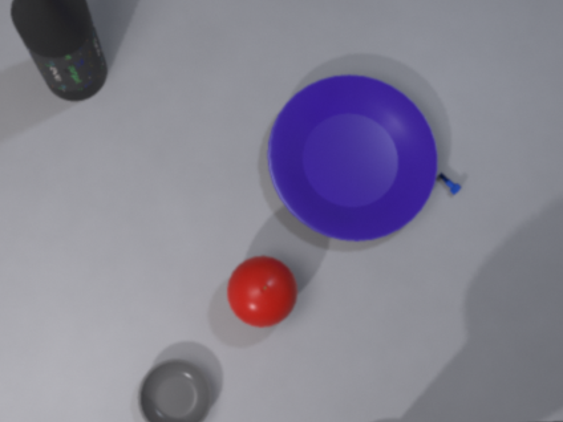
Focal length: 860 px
(1) Camera distance of the bowl at (174, 397)?
A) 96.4 cm
B) 15.6 cm
C) 28.6 cm
D) 52.6 cm
Solution: A
(2) How far from the camera would you say the surface at (154, 220) is?
A) 56.5 cm
B) 100.1 cm
C) 18.0 cm
D) 31.9 cm
Solution: B
(3) Which is the more distant of the bottle at (56, 27) and the plate at (352, 158)?
A) the bottle
B) the plate
Solution: B
(4) Could you tell me how far apart the bottle at (56, 27) and the surface at (154, 220) really are?
A) 70.0 cm
B) 27.3 cm
C) 43.7 cm
Solution: B
(5) Give me the depth of the surface at (298, 114).
A) 457.0 cm
B) 216.2 cm
C) 102.3 cm
Solution: C
